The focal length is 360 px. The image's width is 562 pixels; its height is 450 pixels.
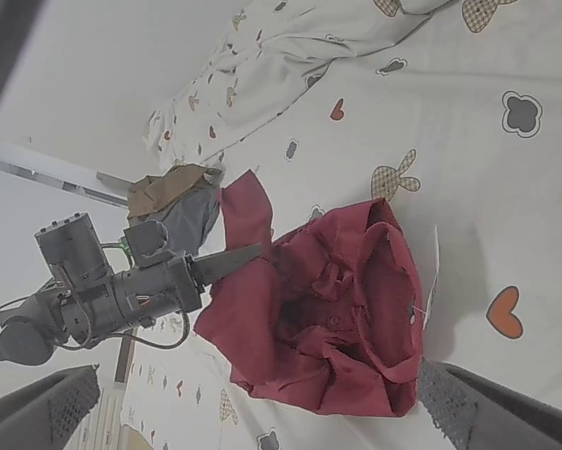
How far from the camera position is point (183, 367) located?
0.916 m

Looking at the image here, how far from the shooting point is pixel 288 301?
1.719 ft

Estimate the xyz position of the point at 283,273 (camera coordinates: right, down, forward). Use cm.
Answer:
(0.4, 6.9, 52.0)

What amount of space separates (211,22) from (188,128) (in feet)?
1.365

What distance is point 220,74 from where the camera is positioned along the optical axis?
1071 mm

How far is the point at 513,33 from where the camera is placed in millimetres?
328

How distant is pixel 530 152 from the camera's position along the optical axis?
29.7cm

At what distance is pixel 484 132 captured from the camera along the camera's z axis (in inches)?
13.63

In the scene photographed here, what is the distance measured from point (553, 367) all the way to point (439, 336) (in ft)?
0.379

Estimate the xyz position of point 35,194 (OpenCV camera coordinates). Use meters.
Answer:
(-2.566, -0.277, 3.345)

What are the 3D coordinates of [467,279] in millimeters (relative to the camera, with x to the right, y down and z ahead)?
(179, 54, 332)

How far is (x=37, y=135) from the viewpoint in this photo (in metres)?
2.130

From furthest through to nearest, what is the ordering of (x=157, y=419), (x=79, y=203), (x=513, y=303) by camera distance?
(x=79, y=203), (x=157, y=419), (x=513, y=303)

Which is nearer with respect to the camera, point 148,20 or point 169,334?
point 169,334

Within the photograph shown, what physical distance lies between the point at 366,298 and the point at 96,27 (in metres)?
1.480

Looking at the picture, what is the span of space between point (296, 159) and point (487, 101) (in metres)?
0.393

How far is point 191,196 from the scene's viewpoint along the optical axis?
40.01 inches

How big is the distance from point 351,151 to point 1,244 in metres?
3.764

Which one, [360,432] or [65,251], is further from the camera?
[360,432]

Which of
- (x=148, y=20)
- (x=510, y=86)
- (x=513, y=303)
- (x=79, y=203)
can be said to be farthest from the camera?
(x=79, y=203)

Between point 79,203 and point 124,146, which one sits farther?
point 79,203

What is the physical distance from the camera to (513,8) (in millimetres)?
328

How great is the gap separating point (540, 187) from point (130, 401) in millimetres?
1499
